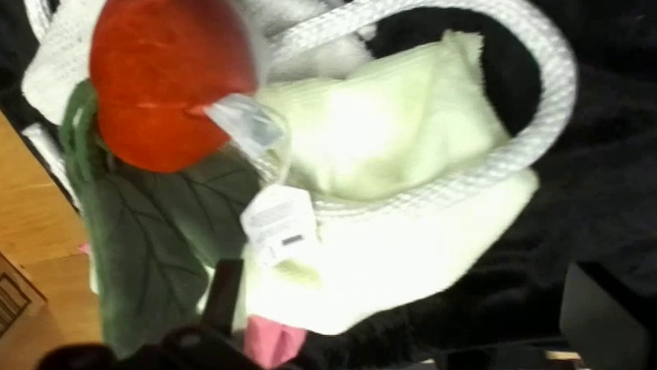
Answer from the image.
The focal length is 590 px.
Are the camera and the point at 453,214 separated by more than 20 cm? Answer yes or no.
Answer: yes
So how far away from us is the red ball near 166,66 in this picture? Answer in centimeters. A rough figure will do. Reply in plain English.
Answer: The red ball near 166,66 is at a depth of 21 cm.
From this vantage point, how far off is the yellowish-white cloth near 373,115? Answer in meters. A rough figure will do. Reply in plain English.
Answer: From the viewpoint of this photo, the yellowish-white cloth near 373,115 is 0.28 m away.
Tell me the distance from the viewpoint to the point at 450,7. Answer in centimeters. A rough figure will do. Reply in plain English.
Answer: From the viewpoint of this photo, the point at 450,7 is 28 cm away.
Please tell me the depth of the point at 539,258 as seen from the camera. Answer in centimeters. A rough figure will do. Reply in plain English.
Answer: The camera sees the point at 539,258 at a depth of 36 cm.
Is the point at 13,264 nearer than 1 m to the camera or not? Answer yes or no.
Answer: yes
